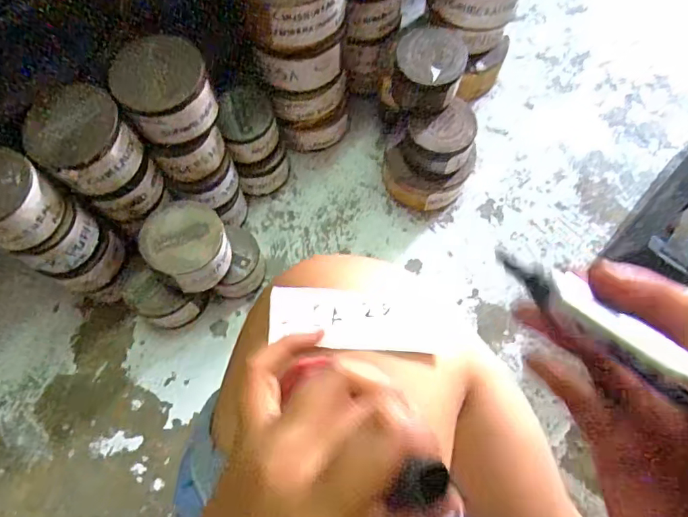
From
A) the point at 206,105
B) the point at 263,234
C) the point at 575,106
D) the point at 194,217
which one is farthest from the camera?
the point at 575,106

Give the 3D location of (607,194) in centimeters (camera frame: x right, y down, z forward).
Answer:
(31.2, -7.5, 58.7)

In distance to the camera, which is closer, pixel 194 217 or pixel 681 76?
pixel 194 217

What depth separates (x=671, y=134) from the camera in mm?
623

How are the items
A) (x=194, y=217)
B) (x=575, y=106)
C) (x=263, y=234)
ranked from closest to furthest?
(x=194, y=217) → (x=263, y=234) → (x=575, y=106)

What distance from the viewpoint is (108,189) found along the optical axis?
0.409m

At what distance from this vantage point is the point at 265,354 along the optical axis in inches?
8.22

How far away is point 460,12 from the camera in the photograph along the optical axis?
54.4 cm

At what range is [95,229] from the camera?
446 millimetres

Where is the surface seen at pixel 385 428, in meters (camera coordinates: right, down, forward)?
(0.013, 0.055, 0.160)

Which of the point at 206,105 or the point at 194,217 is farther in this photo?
the point at 194,217

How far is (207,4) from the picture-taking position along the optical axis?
44.6cm

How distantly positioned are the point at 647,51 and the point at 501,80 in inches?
8.48

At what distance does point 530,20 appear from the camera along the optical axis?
2.250 ft

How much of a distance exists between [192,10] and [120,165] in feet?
0.527

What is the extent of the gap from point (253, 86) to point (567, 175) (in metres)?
0.377

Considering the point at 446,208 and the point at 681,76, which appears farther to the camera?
the point at 681,76

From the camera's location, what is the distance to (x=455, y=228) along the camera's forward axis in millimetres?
568

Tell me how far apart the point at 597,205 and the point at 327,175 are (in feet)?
1.046

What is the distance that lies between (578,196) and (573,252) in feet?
0.237

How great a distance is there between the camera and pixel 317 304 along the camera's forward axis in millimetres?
271

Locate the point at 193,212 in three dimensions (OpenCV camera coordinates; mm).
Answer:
(-139, -42, 459)

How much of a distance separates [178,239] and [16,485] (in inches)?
11.30
